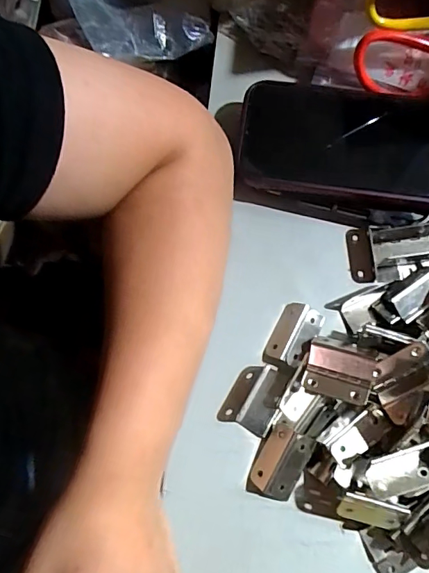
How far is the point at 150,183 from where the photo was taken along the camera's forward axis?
26.1cm

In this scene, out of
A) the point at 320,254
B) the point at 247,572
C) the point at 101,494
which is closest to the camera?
the point at 101,494

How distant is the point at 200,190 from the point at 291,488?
19.0cm

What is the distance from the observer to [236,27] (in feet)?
1.197

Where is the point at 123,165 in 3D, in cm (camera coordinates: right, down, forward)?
(-5.0, -6.6, 25.6)

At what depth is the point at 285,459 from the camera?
0.286 m

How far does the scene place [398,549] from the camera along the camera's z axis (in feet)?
0.921

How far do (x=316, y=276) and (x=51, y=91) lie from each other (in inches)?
7.93

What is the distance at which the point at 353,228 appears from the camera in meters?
0.335

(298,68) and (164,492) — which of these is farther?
(298,68)

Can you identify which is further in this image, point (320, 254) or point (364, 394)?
point (320, 254)

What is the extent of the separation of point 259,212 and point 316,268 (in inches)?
2.26

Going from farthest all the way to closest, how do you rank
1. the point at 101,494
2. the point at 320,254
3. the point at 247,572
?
the point at 320,254, the point at 247,572, the point at 101,494

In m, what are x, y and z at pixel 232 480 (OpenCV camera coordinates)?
(0.012, 0.122, 0.294)

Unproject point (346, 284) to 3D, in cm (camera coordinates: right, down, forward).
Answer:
(9.3, -0.1, 32.7)

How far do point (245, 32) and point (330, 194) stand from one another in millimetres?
153

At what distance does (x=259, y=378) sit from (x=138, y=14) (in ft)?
0.968

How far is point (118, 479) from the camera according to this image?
9.75 inches

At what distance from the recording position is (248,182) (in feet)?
1.049

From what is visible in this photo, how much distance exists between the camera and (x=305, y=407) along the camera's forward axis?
301 millimetres

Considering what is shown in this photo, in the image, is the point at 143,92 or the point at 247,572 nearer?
the point at 143,92

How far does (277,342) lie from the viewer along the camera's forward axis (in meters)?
0.309

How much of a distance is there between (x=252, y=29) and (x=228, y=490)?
1.093ft
